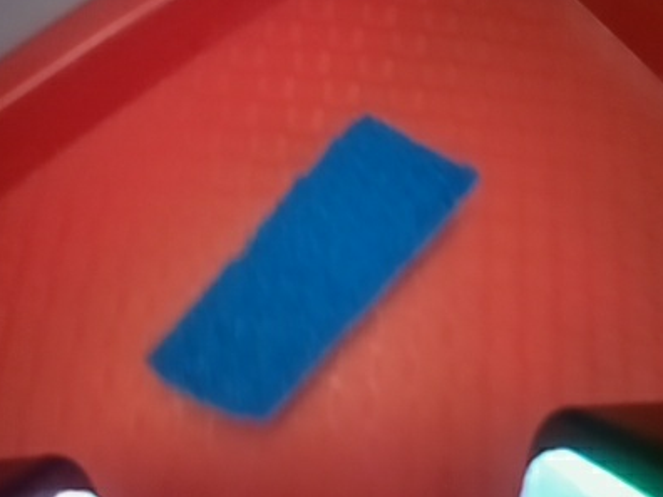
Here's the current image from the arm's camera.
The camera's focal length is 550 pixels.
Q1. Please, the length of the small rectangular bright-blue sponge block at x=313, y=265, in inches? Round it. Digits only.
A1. 3

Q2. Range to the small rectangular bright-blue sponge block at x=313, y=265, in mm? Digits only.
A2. 117

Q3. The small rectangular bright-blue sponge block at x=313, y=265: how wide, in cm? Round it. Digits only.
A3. 3

